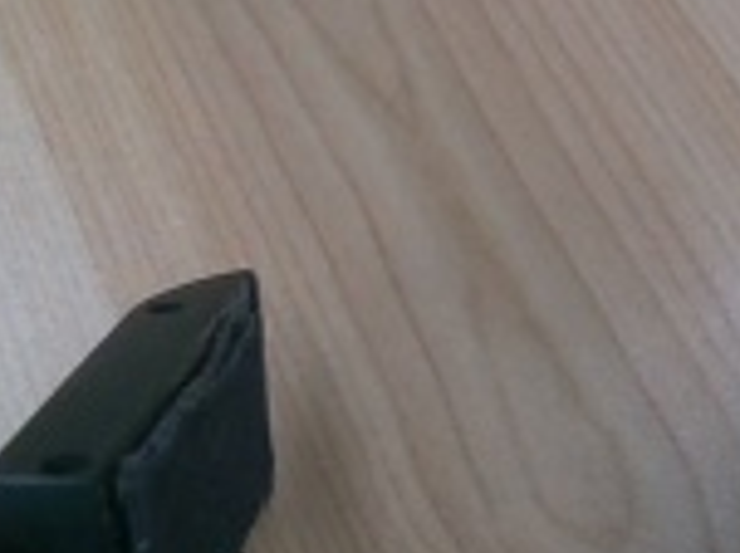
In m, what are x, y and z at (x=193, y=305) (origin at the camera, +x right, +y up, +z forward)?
(-0.013, -0.002, 0.086)

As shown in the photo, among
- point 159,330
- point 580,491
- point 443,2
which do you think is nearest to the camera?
point 159,330

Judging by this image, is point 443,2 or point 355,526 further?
point 443,2

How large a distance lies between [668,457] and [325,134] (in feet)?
0.173

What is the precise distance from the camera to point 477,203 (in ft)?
0.391

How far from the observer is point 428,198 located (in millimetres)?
120

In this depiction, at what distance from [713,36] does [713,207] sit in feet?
0.079

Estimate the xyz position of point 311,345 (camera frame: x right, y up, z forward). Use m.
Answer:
(-0.006, -0.007, 0.113)

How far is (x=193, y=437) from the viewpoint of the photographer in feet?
0.240

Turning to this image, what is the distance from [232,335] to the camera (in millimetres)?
84

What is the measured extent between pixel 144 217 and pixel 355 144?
25mm

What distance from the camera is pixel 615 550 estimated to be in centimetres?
10.2

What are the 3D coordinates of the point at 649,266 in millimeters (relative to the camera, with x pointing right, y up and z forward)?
(31, 1, 115)

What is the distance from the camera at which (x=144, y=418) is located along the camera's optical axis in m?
0.070

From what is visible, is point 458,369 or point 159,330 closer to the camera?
point 159,330

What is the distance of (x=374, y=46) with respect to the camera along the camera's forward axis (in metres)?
0.129

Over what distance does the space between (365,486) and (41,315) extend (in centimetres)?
3.9

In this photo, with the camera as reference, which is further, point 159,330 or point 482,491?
point 482,491

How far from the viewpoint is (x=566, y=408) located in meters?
0.109

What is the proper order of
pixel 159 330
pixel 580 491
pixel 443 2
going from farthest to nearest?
pixel 443 2 > pixel 580 491 > pixel 159 330

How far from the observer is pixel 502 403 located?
10.9cm

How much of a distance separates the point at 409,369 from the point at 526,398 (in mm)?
13
